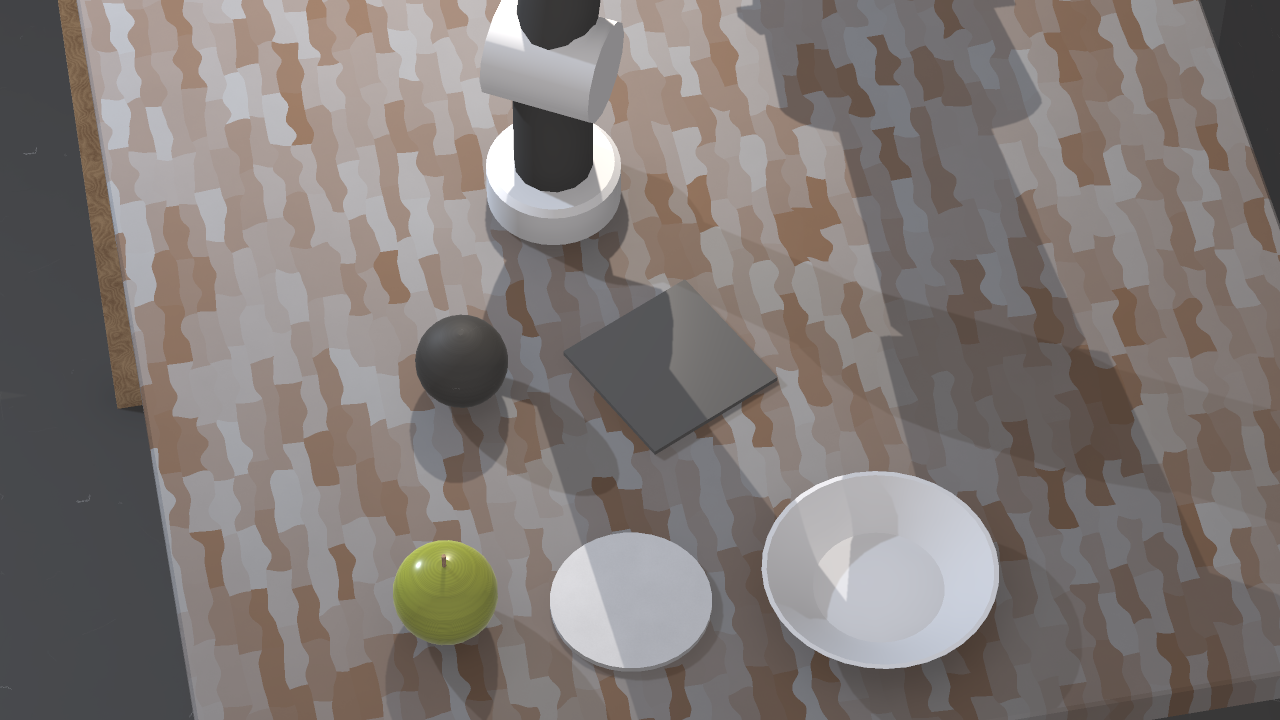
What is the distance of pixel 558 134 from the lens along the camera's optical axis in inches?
111.12

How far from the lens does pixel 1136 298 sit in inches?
112.82

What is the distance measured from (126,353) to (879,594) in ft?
3.482

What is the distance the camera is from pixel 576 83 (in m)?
2.768

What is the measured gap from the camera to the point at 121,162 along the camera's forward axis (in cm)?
292.5

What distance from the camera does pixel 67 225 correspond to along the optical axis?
3.792m

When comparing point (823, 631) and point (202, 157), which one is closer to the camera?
point (823, 631)

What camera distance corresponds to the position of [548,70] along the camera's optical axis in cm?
277.1

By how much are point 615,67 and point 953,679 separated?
434 millimetres

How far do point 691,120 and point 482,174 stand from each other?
0.462ft

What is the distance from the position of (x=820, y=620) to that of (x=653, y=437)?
16.7 cm

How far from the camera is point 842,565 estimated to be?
2.740 m

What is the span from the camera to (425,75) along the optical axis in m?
2.969

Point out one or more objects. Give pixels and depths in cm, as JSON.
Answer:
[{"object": "plate", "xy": [880, 569], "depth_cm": 273.9}, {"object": "coaster", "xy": [631, 602], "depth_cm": 272.4}]

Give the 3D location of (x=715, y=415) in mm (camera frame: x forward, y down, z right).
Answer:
(2806, 34, 46)

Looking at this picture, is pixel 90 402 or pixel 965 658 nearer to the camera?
pixel 965 658

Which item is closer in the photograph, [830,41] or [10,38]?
[830,41]

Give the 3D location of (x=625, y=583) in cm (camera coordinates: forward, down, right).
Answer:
(273.2, 13.3, -0.9)
